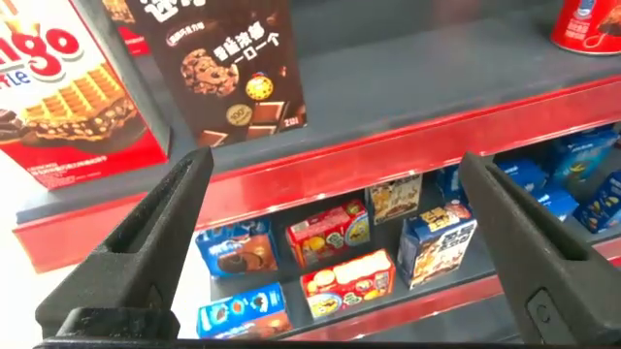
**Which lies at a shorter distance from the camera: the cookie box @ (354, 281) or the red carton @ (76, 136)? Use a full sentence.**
Between the red carton @ (76, 136) and the cookie box @ (354, 281), the nearer to the camera turns out to be the red carton.

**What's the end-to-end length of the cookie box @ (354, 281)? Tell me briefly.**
Physically, the cookie box @ (354, 281) is about 13.5 centimetres in length.

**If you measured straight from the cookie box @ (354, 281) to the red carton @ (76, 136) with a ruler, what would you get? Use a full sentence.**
The red carton @ (76, 136) lies at a distance from the cookie box @ (354, 281) of about 38.0 centimetres.

